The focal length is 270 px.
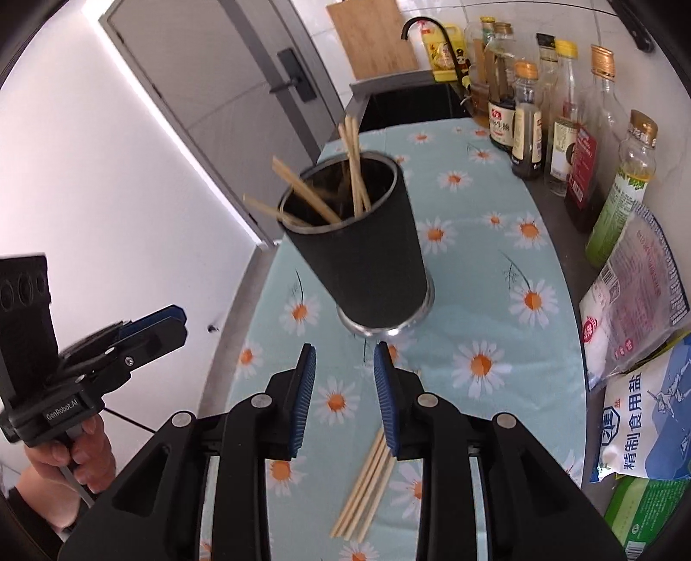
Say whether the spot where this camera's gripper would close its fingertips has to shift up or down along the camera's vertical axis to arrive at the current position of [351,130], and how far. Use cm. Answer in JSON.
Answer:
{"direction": "up", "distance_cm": 17.2}

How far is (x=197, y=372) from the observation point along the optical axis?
1.367 metres

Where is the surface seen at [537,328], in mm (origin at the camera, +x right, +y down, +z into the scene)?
(206, 44, 225)

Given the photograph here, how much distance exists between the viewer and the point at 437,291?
0.298 m

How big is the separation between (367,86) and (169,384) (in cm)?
174.2

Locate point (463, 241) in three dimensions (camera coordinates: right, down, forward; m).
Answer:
(0.159, -0.060, 0.321)

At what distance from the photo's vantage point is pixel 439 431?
64 millimetres

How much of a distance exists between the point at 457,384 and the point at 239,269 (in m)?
1.747

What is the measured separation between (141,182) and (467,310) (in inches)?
60.29

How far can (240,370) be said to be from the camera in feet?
1.098

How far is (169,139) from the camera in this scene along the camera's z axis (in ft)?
3.689

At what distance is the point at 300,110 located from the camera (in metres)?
1.016

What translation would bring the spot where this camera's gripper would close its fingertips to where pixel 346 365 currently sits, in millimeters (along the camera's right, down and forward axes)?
(3, 51, 159)

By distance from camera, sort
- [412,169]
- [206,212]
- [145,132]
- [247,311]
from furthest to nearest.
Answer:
[247,311] → [206,212] → [145,132] → [412,169]

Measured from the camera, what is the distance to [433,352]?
10.22 inches

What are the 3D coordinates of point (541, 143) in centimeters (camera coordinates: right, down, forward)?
(30.6, -22.0, 27.7)

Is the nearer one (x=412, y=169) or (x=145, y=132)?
(x=412, y=169)

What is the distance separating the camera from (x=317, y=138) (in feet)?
3.756

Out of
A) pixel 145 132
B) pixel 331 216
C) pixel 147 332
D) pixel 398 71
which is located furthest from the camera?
pixel 145 132

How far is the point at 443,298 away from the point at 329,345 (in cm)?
14.4

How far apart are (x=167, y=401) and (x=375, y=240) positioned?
1.536 meters

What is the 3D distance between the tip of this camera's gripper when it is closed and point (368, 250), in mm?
87

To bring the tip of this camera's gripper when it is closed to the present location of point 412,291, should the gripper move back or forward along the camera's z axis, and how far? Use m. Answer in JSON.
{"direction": "forward", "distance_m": 0.126}

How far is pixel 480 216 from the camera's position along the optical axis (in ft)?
1.088

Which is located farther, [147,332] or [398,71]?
[398,71]

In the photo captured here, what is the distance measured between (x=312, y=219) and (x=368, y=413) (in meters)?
0.198

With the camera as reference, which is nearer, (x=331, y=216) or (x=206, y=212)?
(x=331, y=216)
